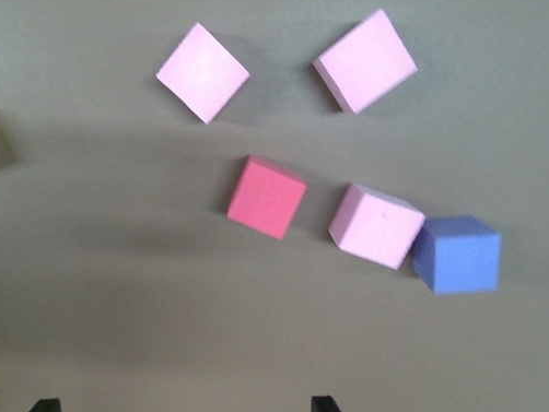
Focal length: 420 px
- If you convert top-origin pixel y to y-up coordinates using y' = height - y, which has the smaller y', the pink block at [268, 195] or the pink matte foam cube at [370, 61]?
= the pink block
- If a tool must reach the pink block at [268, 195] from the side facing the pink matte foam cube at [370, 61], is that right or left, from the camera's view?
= right
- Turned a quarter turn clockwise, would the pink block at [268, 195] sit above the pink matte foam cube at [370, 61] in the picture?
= yes
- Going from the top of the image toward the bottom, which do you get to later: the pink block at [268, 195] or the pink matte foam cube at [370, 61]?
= the pink block
